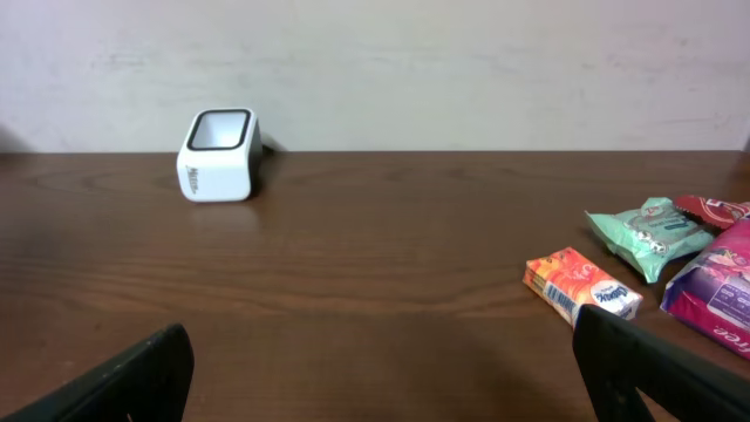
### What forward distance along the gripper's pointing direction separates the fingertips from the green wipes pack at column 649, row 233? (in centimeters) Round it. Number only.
24

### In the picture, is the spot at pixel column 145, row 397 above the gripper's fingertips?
no

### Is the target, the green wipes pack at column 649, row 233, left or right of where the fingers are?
right

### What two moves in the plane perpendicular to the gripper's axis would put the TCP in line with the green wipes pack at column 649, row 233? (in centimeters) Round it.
26 right, 10 down

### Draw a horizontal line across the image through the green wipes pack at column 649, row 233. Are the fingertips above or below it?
below

